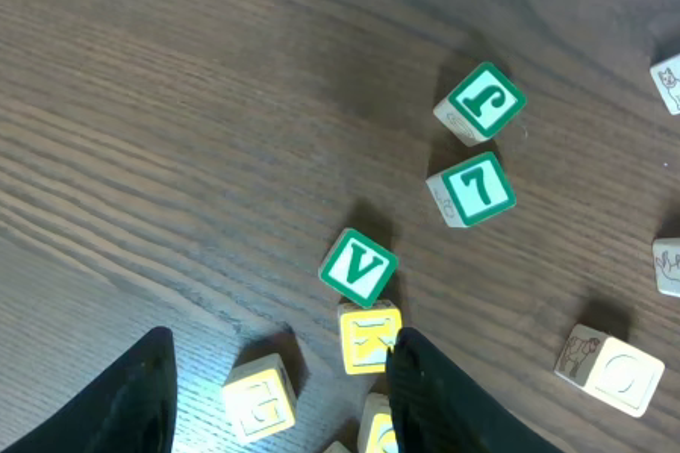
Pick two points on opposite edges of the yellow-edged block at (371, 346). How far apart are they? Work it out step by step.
Actual span ≈ 3.0 cm
Edges: (369, 310), (374, 372)
Apparent span = sqrt((374 - 369)^2 + (372 - 310)^2) = 62 px
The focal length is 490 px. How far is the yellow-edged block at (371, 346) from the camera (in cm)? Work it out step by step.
Distance = focal length * actual span / apparent span = 490 * 3.0 / 62 = 23.7 cm
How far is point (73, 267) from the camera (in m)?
0.287
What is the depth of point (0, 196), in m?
0.294
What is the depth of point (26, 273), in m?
0.288
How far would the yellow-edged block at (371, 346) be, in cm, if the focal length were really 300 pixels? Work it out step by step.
Distance = focal length * actual span / apparent span = 300 * 3.0 / 62 = 14.5 cm
